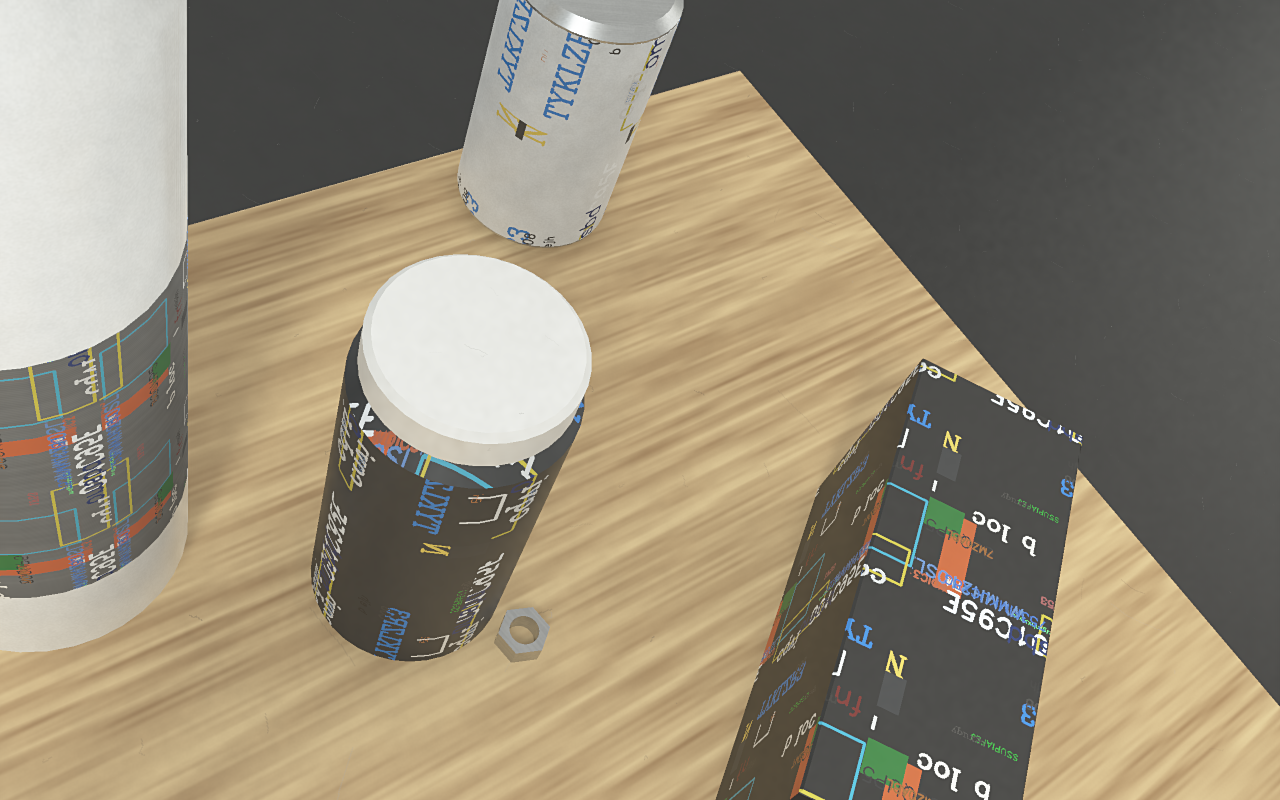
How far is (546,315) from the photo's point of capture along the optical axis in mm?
338

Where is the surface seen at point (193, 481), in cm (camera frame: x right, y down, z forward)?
(-15.5, 2.8, 43.9)

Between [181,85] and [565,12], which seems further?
[565,12]

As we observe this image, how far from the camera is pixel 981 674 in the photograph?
1.227 ft

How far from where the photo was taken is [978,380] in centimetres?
57.4

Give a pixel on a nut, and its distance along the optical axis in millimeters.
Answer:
(528, 622), 440 millimeters

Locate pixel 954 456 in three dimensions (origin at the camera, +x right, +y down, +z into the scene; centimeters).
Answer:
(10.4, 1.9, 41.8)

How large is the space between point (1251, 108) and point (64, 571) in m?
2.62

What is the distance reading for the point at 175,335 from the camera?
12.52 inches

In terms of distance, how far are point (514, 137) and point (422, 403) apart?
0.21 m

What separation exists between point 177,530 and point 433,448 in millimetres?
131

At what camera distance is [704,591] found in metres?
0.47

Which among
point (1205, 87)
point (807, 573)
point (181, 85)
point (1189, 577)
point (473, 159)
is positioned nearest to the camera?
point (181, 85)

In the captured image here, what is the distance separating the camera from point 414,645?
408 mm

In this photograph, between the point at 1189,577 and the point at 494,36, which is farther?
the point at 1189,577

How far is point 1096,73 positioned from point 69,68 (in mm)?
2462

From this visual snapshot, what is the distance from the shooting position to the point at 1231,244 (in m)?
2.23

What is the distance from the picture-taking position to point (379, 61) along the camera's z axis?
1.88 m
